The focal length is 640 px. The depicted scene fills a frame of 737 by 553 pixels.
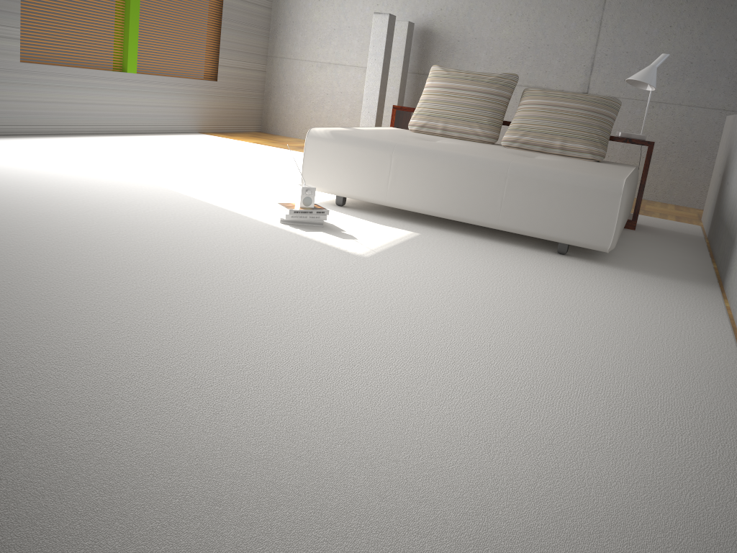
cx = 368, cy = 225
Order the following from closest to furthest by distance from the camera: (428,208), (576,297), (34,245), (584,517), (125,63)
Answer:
(584,517) < (34,245) < (576,297) < (428,208) < (125,63)

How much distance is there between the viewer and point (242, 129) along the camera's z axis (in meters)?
8.95

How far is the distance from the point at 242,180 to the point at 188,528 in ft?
13.2

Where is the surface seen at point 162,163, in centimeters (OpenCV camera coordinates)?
(-174, -52, 537)

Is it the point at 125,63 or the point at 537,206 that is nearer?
the point at 537,206

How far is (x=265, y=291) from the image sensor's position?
257 cm

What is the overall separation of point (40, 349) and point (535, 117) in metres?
4.10

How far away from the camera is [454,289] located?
9.62 feet

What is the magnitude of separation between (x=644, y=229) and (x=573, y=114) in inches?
45.7

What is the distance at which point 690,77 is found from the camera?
6910mm

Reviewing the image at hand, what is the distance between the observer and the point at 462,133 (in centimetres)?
528

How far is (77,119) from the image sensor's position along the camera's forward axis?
21.1 feet

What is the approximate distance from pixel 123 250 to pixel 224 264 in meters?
0.47

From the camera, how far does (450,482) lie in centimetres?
146

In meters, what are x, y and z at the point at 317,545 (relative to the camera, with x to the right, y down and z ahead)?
(-0.10, 0.61, 1.21)

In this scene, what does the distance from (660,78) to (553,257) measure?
4.25 meters

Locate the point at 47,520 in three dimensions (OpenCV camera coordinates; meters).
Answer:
(-0.60, 0.55, 1.18)

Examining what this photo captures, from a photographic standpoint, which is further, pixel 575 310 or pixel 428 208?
pixel 428 208

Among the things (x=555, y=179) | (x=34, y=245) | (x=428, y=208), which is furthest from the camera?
(x=428, y=208)

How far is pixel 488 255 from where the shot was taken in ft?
12.0

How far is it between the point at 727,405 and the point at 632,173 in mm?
2539

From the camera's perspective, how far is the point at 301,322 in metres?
2.29

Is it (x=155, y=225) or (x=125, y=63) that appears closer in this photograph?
(x=155, y=225)
